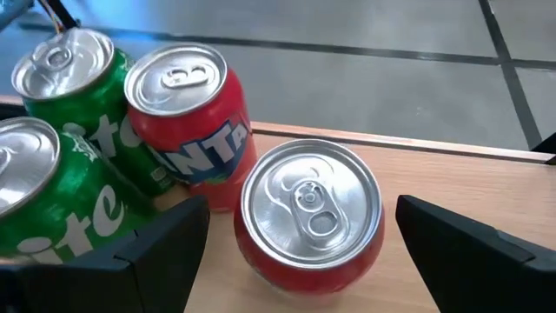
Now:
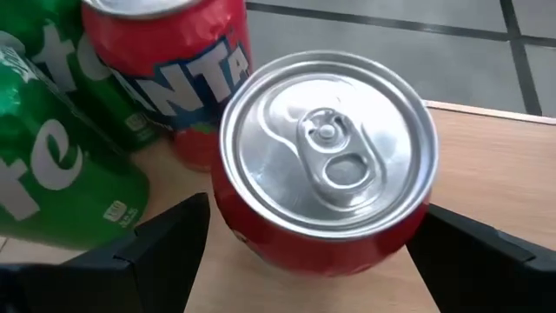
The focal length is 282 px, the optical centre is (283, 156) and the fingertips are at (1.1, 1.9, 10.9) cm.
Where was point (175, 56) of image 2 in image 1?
[193, 137]
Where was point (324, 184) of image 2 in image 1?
[309, 233]
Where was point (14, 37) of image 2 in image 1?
[79, 126]
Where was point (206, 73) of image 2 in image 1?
[215, 145]
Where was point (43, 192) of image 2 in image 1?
[97, 238]
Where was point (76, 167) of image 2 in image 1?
[119, 217]
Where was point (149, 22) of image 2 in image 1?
[176, 118]
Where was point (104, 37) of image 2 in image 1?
[144, 127]
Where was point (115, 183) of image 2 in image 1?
[144, 226]
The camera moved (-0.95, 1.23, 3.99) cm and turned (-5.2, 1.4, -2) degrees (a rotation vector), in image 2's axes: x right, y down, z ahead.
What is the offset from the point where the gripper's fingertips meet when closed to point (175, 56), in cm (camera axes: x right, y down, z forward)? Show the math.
Same point in image 1: (193, 137)
Lens distortion: small
With the camera's turn undone = (193, 137) rotated by (5.2, -1.4, 2) degrees = (186, 107)
Parallax in y = 107 - 56 = 51 px
Pixels from centre = 107 - 156 = -49 px
Depth = (focal length * move down - pixels from centre * move ahead) / parallax = (282 * 1.23 - (-49) * 3.99) / 51 = (346.86 - (-195.51)) / 51 = 542.37 / 51 = 10.6 cm
Right of the camera = (x - centre x) * depth / focal length = (175 - 283) * 10.6 / 282 = -4.1 cm
Down from the camera = (y - centre y) * depth / focal length = (56 - 156) * 10.6 / 282 = -3.8 cm
From the fingertips = (right, down, depth) - fingertips = (-4.1, -3.8, 10.6) - (1.1, 1.9, 10.9) = (-5.2, -5.7, -0.3) cm
If I closed now, would that point be between the fingertips? no
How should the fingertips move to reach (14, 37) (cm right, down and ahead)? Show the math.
Same point in image 1: (79, 126)
Lens distortion: small
With the camera's turn undone = (79, 126) rotated by (5.2, -1.4, 2) degrees = (67, 91)
Parallax in y = 91 - 37 = 54 px
Pixels from centre = 91 - 156 = -65 px
Depth = (focal length * move down - pixels from centre * move ahead) / parallax = (282 * 1.23 - (-65) * 3.99) / 54 = (346.86 - (-259.35)) / 54 = 606.21 / 54 = 11.2 cm
Right of the camera = (x - centre x) * depth / focal length = (14 - 283) * 11.2 / 282 = -10.7 cm
Down from the camera = (y - centre y) * depth / focal length = (37 - 156) * 11.2 / 282 = -4.7 cm
From the fingertips = (right, down, depth) - fingertips = (-10.7, -4.7, 11.2) - (1.1, 1.9, 10.9) = (-11.8, -6.6, 0.3) cm
If I closed now, would that point be between the fingertips? no
